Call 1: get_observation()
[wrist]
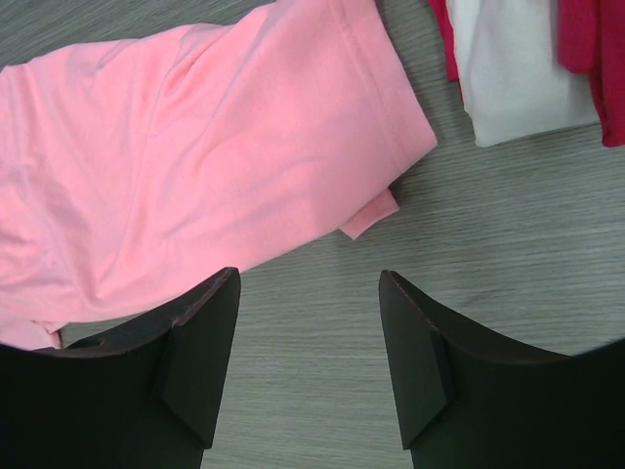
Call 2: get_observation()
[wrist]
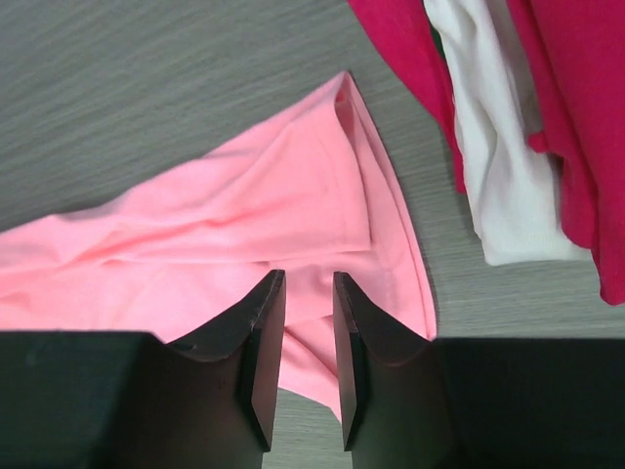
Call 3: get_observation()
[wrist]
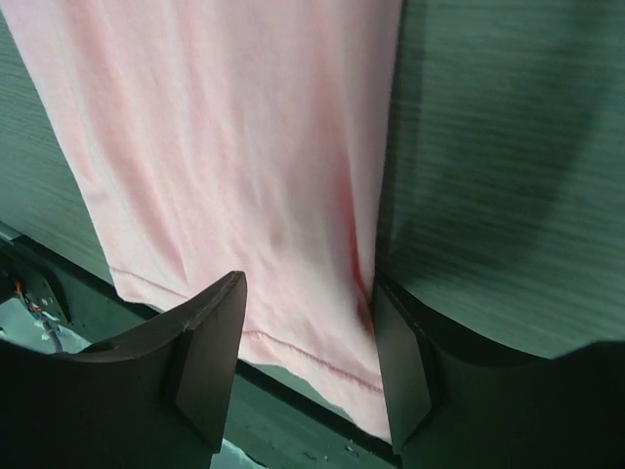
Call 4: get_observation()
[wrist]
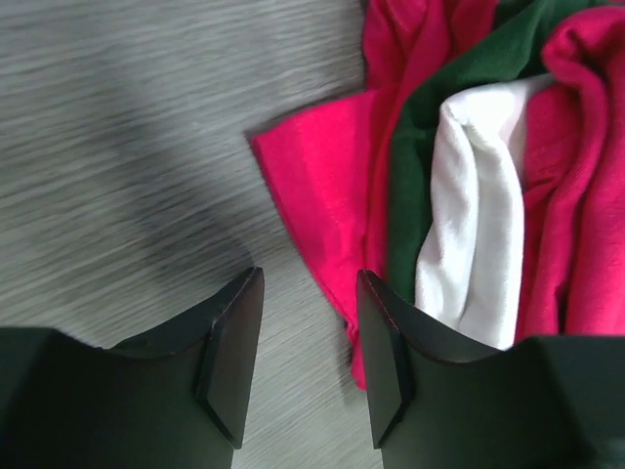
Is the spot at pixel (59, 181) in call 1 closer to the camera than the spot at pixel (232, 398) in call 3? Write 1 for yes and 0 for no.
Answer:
0
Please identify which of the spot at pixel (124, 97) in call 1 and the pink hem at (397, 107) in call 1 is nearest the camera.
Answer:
the pink hem at (397, 107) in call 1
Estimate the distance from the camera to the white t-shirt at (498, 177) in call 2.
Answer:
6.5 inches
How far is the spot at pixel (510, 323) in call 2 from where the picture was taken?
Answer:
9.0 inches
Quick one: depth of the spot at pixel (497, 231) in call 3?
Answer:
4.6 inches
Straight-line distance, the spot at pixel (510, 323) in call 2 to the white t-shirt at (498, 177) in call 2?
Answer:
4.3 inches
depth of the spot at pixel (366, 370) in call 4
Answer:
4.8 inches
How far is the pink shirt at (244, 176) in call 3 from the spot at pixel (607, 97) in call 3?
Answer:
4.7 inches
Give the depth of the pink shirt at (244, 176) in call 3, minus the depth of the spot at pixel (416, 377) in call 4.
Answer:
3.6 inches
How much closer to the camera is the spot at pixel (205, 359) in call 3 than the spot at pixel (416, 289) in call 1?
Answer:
1.0 inches
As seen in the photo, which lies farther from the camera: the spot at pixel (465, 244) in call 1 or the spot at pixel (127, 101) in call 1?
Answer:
the spot at pixel (127, 101) in call 1
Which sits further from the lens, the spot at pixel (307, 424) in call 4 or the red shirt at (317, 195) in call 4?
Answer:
the spot at pixel (307, 424) in call 4
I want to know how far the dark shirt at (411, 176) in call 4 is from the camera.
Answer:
5.6 inches
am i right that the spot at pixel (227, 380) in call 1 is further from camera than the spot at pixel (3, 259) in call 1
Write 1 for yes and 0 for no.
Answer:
0
